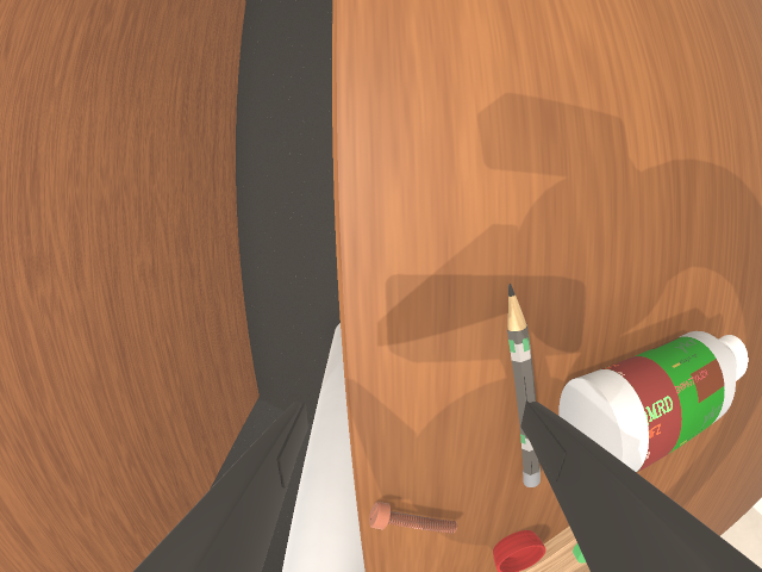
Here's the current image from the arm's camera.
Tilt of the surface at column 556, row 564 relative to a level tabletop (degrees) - 0 degrees
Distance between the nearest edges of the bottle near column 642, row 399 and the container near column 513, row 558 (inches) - 3.0 in
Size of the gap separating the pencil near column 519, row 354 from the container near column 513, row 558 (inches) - 2.1 in
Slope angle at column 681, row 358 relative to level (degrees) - 75 degrees
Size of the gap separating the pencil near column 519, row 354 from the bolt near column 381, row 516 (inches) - 1.7 in
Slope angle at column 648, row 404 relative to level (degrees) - 48 degrees
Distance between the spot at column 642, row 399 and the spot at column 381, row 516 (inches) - 5.2 in
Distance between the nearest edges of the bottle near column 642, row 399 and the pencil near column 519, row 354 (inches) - 0.5 in
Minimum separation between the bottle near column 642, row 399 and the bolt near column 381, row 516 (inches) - 2.8 in
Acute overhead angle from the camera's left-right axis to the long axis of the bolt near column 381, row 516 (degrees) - 22 degrees
